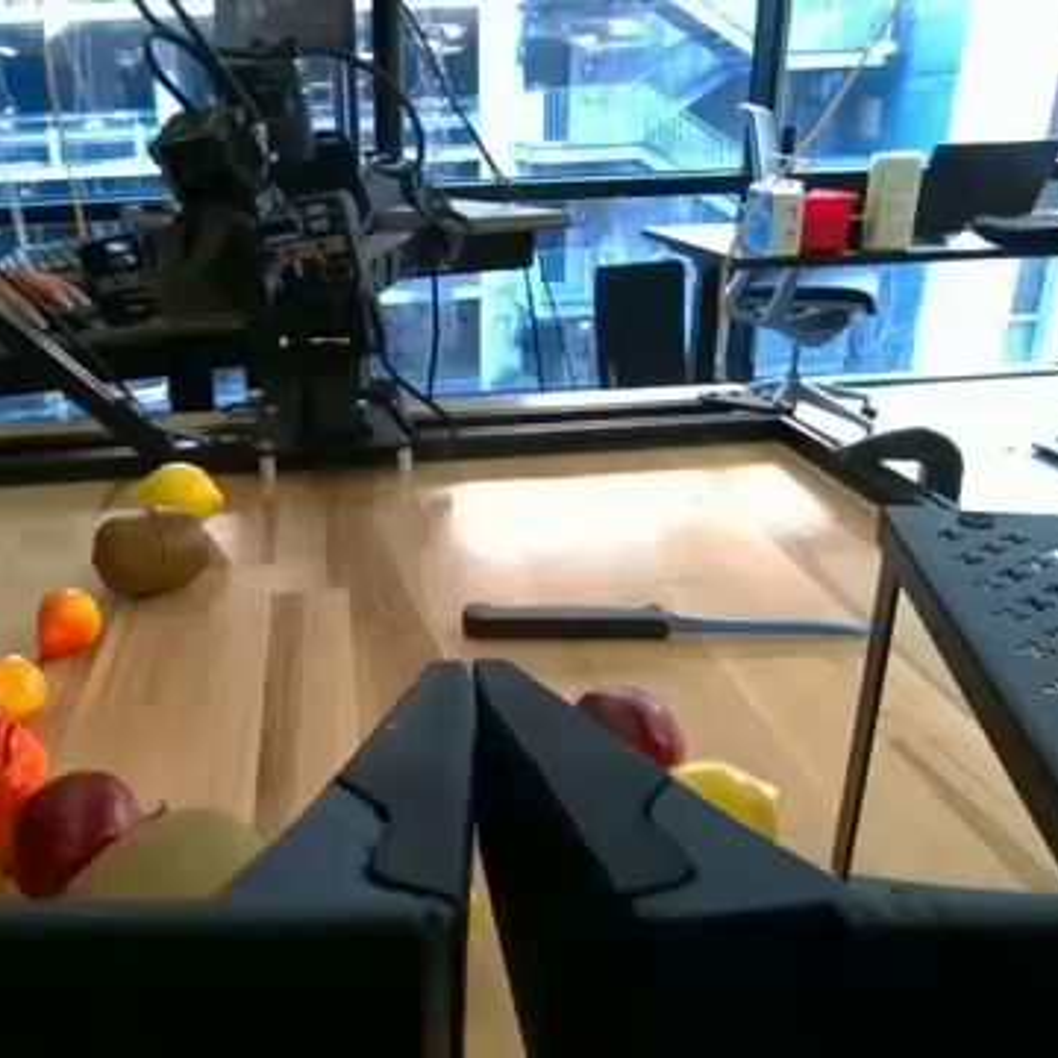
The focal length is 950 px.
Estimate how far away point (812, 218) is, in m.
2.267
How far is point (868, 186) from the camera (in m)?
2.296
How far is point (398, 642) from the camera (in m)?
0.499
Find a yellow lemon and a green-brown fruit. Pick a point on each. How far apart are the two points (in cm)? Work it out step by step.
Yellow lemon: at (174, 486), depth: about 58.7 cm
Green-brown fruit: at (154, 548), depth: about 54.3 cm
Difference in the image plane: about 3.7 cm
Depth difference = 58.7 - 54.3 = 4.4 cm
Total distance = sqrt(difference in the image plane^2 + depth difference^2) = sqrt(3.7^2 + 4.4^2) = 5.7 cm
